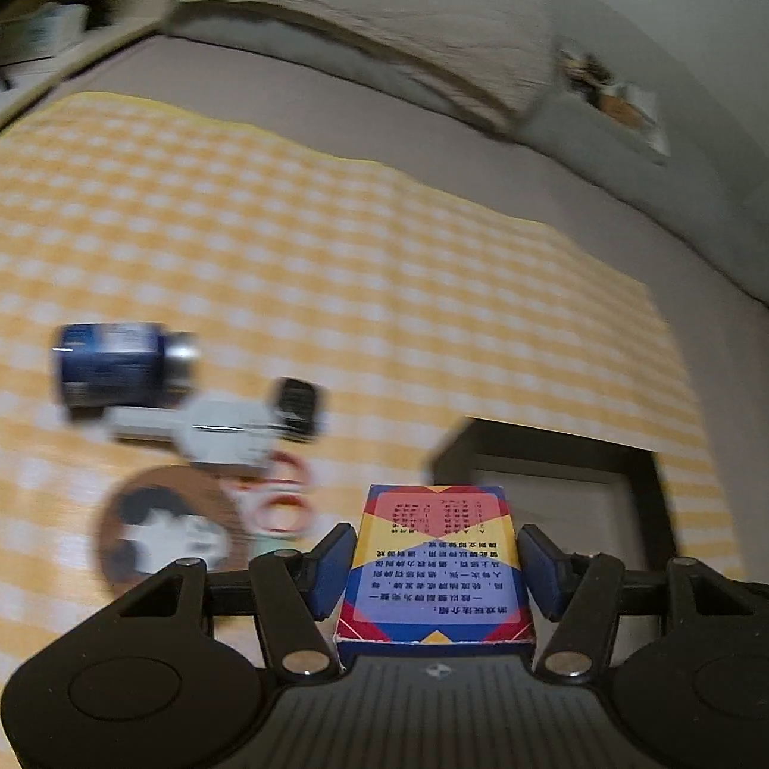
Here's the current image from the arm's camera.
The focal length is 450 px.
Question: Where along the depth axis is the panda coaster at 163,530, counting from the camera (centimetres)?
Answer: 21.0 centimetres or so.

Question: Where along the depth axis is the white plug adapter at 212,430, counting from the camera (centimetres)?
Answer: 24.8 centimetres or so.

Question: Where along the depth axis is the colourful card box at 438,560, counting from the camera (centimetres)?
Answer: 12.0 centimetres or so.

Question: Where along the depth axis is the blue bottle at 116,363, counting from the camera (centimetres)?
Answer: 20.5 centimetres or so.

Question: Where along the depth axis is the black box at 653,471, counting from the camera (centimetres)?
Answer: 36.3 centimetres or so.

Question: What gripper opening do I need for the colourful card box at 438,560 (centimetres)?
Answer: Looks like 4.7 centimetres.

